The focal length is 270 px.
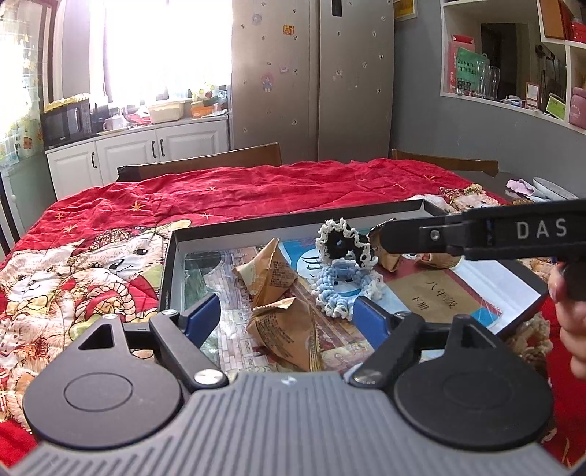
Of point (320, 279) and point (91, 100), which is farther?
point (91, 100)

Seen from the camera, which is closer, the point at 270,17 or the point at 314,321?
the point at 314,321

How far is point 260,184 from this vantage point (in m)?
0.482

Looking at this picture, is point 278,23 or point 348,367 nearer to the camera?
point 348,367

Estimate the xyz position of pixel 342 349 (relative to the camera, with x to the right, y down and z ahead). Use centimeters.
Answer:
(3.7, 8.2, 17.7)

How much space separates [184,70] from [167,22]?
1.558ft

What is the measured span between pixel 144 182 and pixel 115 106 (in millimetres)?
1679

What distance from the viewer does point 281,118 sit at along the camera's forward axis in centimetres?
129.4

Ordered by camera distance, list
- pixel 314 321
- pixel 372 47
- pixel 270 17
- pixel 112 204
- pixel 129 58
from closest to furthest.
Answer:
1. pixel 314 321
2. pixel 112 204
3. pixel 270 17
4. pixel 372 47
5. pixel 129 58

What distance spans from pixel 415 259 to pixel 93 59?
240.0 cm

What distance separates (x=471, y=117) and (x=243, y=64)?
3.593 feet

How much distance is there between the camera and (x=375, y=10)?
1.085 meters

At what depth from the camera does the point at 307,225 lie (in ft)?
0.987

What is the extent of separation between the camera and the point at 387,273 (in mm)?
253

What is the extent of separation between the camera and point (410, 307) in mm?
211

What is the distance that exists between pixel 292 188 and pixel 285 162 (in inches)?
39.14

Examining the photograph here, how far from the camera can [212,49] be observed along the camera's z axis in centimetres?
166.3

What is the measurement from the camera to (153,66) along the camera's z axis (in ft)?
5.331

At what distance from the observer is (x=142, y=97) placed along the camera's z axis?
5.610 ft

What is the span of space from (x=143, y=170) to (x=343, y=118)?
1095mm

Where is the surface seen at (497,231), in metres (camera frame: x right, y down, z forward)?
(0.082, 0.000, 0.084)

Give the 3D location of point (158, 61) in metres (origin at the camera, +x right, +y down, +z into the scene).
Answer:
(-1.013, -1.318, 1.620)

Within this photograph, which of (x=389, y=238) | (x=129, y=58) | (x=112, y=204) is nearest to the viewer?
(x=389, y=238)
